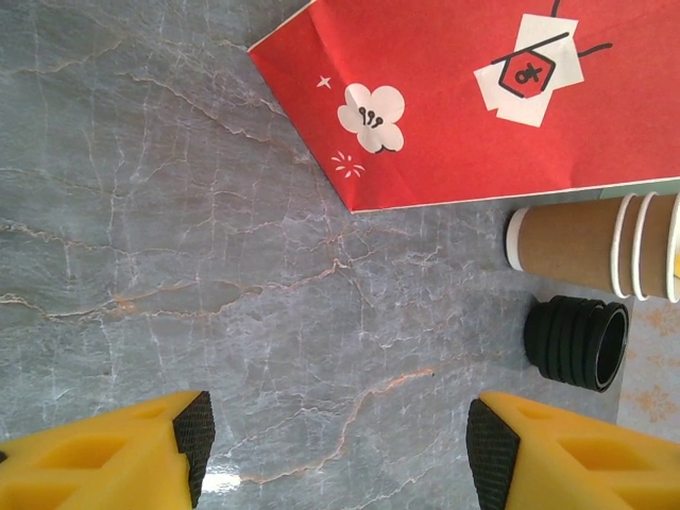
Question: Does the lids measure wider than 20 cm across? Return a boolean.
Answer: False

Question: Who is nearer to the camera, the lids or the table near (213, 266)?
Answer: table

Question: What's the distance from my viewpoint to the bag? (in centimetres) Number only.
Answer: 16.0

